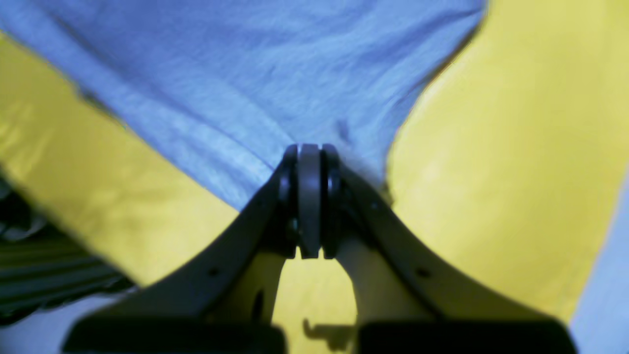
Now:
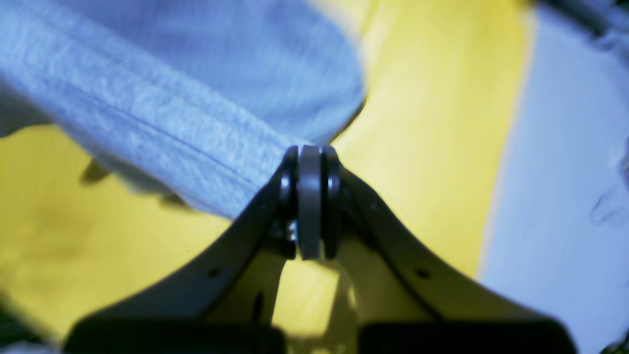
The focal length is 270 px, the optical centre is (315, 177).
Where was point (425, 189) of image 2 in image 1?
[539, 153]
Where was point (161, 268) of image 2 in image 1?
[234, 210]
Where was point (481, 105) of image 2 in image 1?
out of view
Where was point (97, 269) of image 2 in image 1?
[178, 205]
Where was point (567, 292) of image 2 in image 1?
out of view
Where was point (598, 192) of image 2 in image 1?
out of view
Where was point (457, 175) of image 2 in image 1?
[587, 138]
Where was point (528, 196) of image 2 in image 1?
out of view
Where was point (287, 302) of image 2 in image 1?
hidden
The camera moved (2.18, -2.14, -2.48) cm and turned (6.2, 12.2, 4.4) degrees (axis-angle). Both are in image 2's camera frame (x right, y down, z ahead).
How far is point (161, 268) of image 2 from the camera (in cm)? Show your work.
Match in image 1: (234, 210)
Lens distortion: small
Without the rotation = (234, 210) rotated by (-6.2, -12.2, -4.4) degrees = (168, 254)
Shift in y = 254 - 268 = -14 px
Pixels from centre = 254 - 177 = 77 px
Depth = (focal length · move down - pixels from centre · move ahead) / shift = (270 · (-2.14) - 77 · (-2.48)) / (-14) = (-577.8 - (-190.96)) / (-14) = -386.84 / (-14) = 27.6 cm
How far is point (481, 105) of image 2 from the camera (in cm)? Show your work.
Match in image 1: out of view, so can't triangulate
Depth by eye ≈ 34.4 cm
